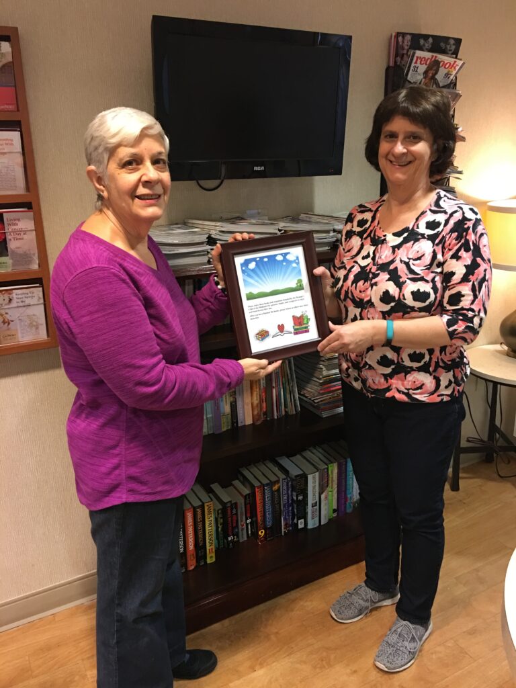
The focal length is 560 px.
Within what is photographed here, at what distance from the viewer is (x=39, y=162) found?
1.63m

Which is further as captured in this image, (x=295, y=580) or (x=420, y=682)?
(x=295, y=580)

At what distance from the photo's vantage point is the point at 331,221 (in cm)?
191

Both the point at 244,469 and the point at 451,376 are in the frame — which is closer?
the point at 451,376

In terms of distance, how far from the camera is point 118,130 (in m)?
1.16

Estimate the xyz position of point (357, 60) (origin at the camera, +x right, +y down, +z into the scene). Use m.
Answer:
(0.36, -1.01, 2.02)

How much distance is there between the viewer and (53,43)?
1.57 metres

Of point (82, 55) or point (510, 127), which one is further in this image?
point (510, 127)

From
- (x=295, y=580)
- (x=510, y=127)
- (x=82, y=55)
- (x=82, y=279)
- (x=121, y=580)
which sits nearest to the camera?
(x=82, y=279)

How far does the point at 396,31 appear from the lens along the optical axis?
2.07 m

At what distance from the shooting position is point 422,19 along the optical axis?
213 cm

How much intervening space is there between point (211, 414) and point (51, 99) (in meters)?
1.07

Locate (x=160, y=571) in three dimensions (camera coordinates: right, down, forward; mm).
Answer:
(-240, 559, 1388)

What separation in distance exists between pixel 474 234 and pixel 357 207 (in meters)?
0.39

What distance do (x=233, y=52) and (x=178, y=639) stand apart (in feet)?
5.69

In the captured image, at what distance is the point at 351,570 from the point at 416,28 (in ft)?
6.76

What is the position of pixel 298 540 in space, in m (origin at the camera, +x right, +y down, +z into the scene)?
(0.15, 0.73, 2.10)

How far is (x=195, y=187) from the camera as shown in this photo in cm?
186

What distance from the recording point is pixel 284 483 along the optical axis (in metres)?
2.07

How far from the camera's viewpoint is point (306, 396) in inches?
81.8

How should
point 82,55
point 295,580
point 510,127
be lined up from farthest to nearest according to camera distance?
1. point 510,127
2. point 295,580
3. point 82,55

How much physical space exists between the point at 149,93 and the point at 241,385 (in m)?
0.97

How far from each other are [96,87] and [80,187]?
289 mm
